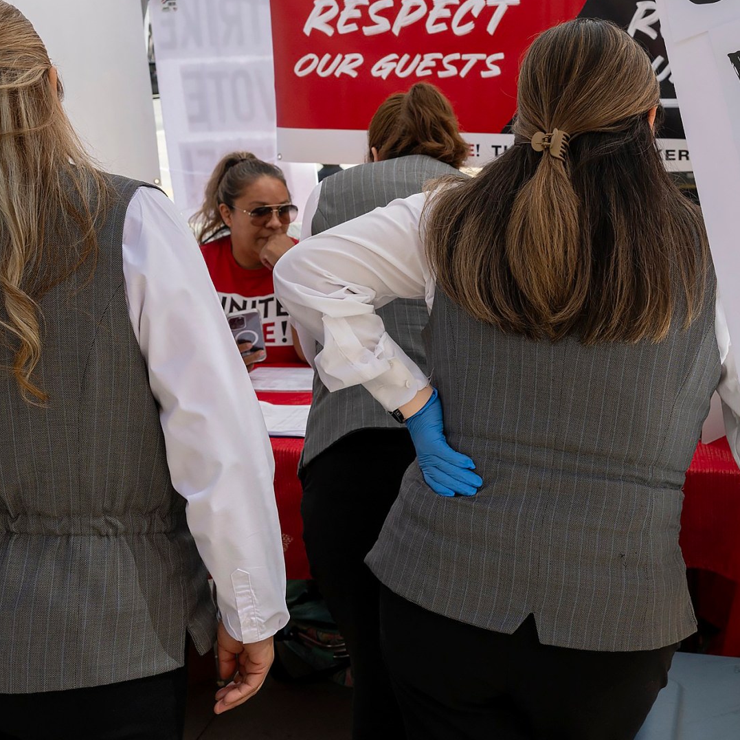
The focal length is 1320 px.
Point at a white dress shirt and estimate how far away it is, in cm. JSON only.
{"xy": [394, 380], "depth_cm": 162.1}
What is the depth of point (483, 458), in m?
1.48
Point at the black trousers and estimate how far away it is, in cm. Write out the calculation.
Pixel: (343, 550)
Endpoints: (350, 434), (364, 737)
Size in the image = sqrt((364 - 350)**2 + (737 - 434)**2) = 303 px
Physical size ~ 43.4 cm
Distance = focal length * physical size / size in the image = 1320 * 43.4 / 303 = 189.1 cm
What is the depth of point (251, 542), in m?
1.44
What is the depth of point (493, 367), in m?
1.47
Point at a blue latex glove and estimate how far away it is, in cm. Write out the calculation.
Pixel: (440, 453)
Endpoints: (419, 409), (460, 494)
Size in the image = sqrt((460 - 419)**2 + (494 - 409)**2) = 94 px
Physical size ~ 10.7 cm
Distance = focal length * physical size / size in the image = 1320 * 10.7 / 94 = 150.3 cm
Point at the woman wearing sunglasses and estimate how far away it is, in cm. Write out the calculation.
Pixel: (250, 244)
Endpoints: (234, 152), (267, 362)
Size in the image = sqrt((267 - 234)**2 + (362 - 152)**2) = 213 px
Physical size ~ 48.6 cm
Distance = focal length * physical size / size in the image = 1320 * 48.6 / 213 = 301.2 cm
